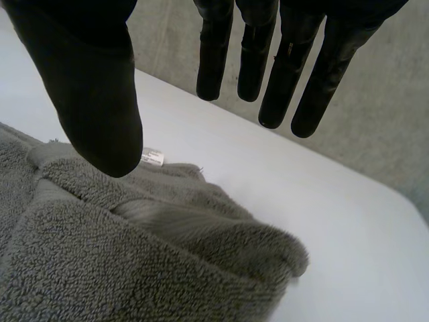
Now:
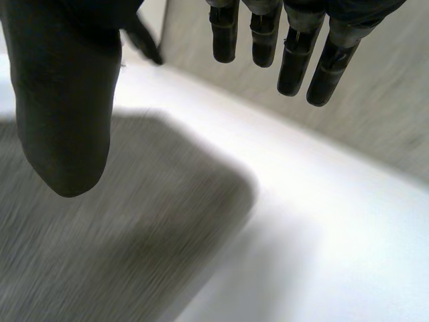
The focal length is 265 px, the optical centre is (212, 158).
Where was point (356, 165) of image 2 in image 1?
[184, 104]
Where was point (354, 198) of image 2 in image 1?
[157, 126]
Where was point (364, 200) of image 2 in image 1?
[167, 128]
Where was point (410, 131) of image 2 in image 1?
[231, 73]
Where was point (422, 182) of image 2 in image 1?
[243, 118]
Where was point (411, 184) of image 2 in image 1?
[230, 118]
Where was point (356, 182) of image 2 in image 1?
[171, 115]
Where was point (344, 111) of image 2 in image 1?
[180, 57]
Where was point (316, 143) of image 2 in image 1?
[152, 87]
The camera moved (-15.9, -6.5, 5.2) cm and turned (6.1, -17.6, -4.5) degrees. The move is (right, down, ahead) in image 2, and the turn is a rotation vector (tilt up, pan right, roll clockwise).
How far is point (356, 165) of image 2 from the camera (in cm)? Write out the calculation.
Same point in image 1: (184, 104)
Lens distortion: small
Without the rotation = (184, 104) rotated by (-6.1, 17.6, 4.5) degrees = (269, 134)
Disparity in x = 269 - 356 = -87 px
Pixels from centre = 269 - 212 = 57 px
Depth = (focal length * move right - pixels from centre * move ahead) / disparity = (265 * (-15.9) - 57 * 5.2) / (-87) = (-4213.5 - 296.4) / (-87) = -4509.9 / (-87) = 51.8 cm
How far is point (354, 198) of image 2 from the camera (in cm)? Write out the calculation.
Same point in image 1: (157, 126)
Lens distortion: small
Without the rotation = (157, 126) rotated by (-6.1, 17.6, 4.5) degrees = (241, 154)
Disparity in x = 241 - 354 = -113 px
Pixels from centre = 241 - 212 = 29 px
Depth = (focal length * move right - pixels from centre * move ahead) / disparity = (265 * (-15.9) - 29 * 5.2) / (-113) = (-4213.5 - 150.8) / (-113) = -4364.3 / (-113) = 38.6 cm
